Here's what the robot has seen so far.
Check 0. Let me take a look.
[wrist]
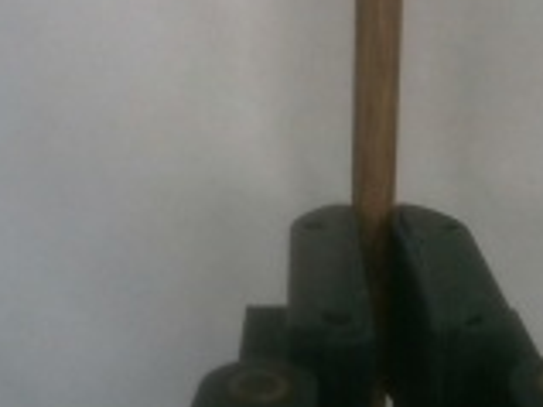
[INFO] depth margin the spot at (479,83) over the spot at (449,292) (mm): 48
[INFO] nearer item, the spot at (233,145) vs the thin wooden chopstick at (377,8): thin wooden chopstick at (377,8)
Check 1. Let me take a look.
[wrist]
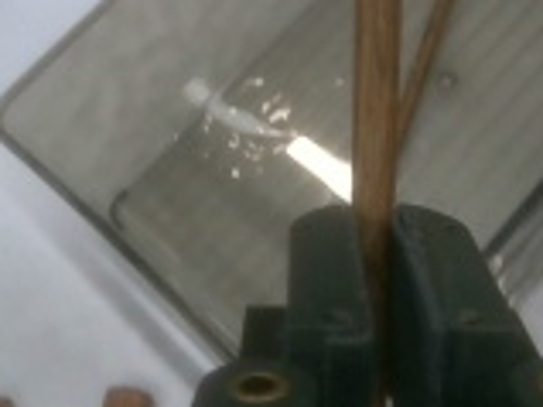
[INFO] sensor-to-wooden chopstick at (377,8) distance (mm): 81
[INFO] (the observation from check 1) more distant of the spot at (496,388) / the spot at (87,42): spot at (87,42)
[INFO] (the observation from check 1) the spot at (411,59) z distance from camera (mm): 295
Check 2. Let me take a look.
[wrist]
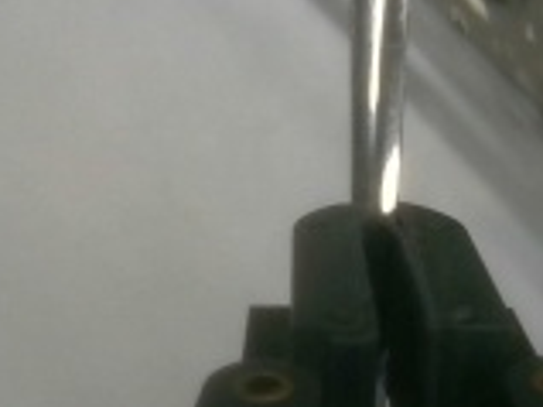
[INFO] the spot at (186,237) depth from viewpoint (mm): 198
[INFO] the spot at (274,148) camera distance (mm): 200
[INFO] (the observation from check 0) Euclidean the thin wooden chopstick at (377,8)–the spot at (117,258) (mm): 65
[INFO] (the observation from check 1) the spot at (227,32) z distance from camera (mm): 299
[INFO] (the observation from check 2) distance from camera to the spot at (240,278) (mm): 195
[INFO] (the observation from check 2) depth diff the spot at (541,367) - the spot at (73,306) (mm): -127
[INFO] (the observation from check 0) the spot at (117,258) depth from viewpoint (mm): 133
